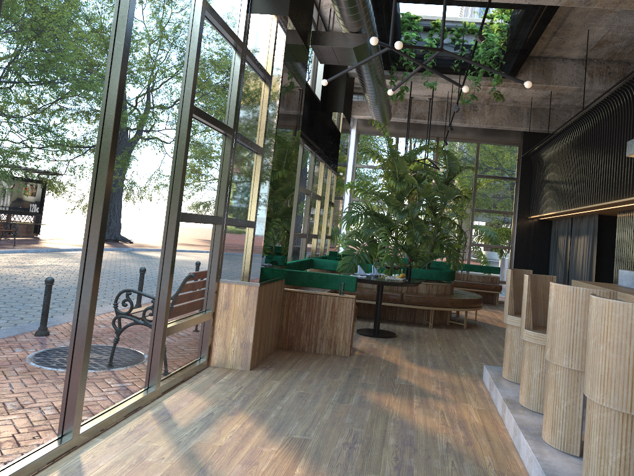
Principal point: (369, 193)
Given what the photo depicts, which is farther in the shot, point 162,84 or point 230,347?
point 230,347

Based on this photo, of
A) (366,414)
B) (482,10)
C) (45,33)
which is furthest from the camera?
(482,10)

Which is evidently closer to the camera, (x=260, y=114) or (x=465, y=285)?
(x=260, y=114)

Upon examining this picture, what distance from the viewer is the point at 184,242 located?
4.34 meters

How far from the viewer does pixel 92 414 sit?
3.25m

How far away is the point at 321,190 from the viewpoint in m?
9.05

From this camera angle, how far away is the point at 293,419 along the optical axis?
12.4ft

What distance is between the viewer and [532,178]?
12754 mm

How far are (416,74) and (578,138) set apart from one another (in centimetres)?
293

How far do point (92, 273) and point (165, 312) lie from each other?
103 centimetres

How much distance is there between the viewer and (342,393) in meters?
4.50

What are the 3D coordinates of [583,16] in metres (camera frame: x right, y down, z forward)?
(2.83, -2.35, 7.29)

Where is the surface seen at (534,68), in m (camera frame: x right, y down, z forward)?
(2.67, -2.04, 8.94)

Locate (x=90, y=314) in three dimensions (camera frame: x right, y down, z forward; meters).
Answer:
(-1.54, 0.67, 3.04)

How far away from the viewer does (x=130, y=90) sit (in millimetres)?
3356

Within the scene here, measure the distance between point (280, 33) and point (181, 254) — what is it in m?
2.24

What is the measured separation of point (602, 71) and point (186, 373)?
7.64 metres

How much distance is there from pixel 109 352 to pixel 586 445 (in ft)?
9.01

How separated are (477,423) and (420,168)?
945 centimetres

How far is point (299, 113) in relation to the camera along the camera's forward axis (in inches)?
236

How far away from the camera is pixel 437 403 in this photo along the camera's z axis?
4452 mm

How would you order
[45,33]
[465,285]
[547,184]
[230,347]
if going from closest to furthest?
[45,33]
[230,347]
[547,184]
[465,285]

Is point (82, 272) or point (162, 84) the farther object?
point (162, 84)
